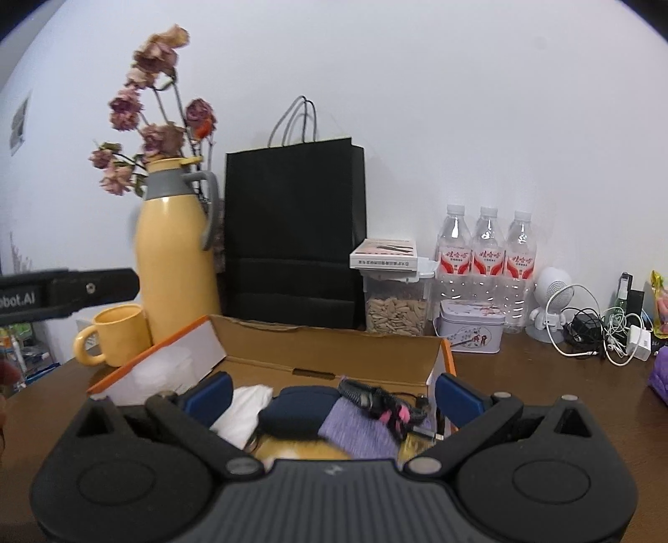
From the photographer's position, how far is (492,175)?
483 mm

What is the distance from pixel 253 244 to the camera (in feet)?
1.759

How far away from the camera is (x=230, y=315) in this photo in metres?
0.588

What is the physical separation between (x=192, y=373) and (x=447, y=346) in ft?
0.884

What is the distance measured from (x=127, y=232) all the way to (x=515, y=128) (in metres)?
1.008

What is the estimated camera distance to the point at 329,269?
0.500 m

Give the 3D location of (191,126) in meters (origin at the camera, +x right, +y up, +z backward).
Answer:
(-0.239, 0.290, -0.417)

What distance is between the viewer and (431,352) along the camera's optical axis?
1.165 feet

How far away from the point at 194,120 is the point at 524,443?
1.815 feet

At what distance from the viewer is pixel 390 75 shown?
18.49 inches

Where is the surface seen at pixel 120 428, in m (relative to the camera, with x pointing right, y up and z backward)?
(-0.055, -0.032, -0.060)

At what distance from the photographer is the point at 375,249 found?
469 millimetres

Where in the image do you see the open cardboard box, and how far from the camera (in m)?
(330, 355), 0.390 m

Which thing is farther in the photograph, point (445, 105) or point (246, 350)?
point (445, 105)

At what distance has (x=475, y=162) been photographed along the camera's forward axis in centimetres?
48.5

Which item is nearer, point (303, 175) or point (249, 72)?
point (303, 175)

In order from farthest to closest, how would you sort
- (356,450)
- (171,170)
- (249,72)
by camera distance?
1. (249,72)
2. (171,170)
3. (356,450)

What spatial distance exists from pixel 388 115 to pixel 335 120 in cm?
10.2
